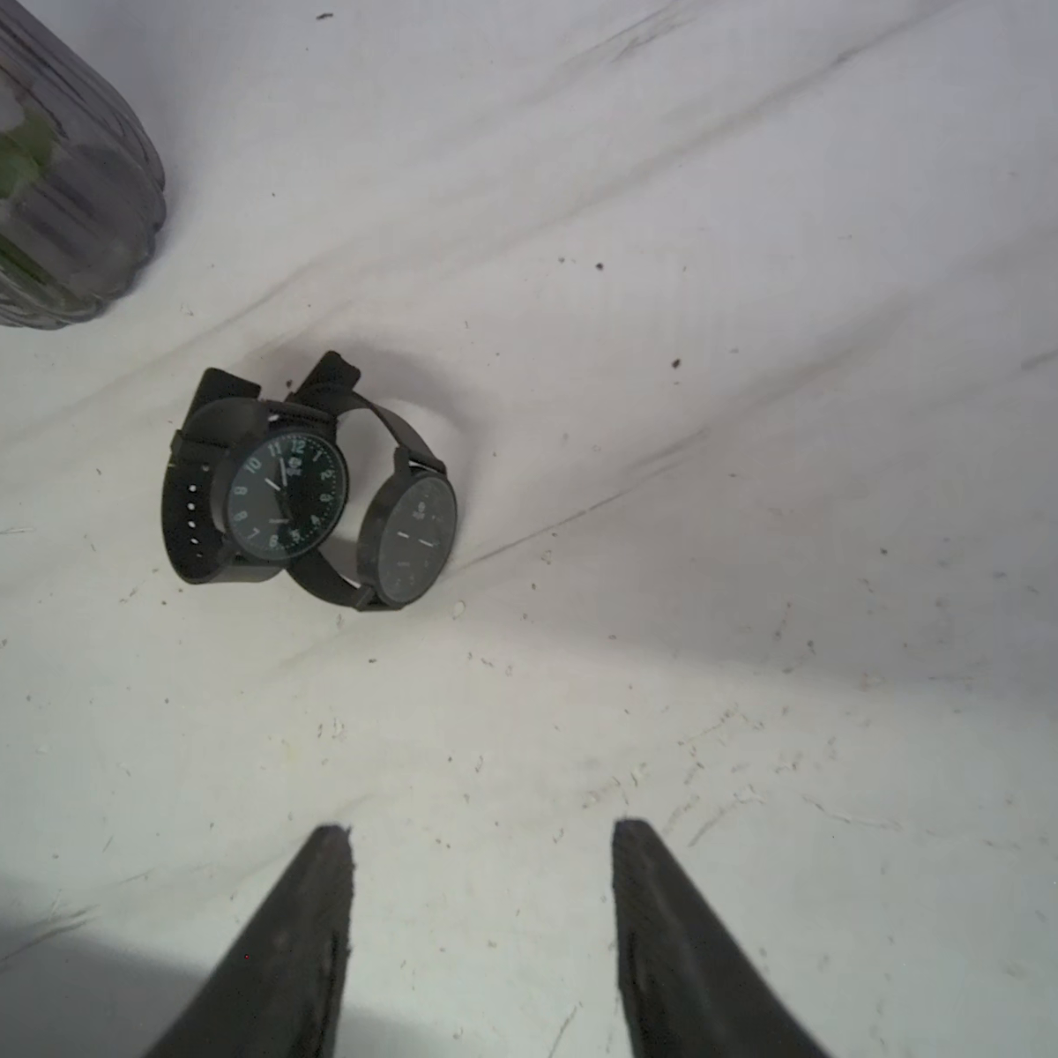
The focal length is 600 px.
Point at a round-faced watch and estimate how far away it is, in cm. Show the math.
Pixel: (258, 475)
Endpoints: (217, 581), (285, 402)
Apparent size = sqrt((285 - 217)^2 + (581 - 402)^2) = 191 px
Real size ≈ 5.4 cm
Depth = focal length * real size / apparent size = 600 * 5.4 / 191 = 17.0 cm
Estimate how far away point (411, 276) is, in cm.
22.6
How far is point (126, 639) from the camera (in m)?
0.218
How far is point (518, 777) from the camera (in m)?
0.183
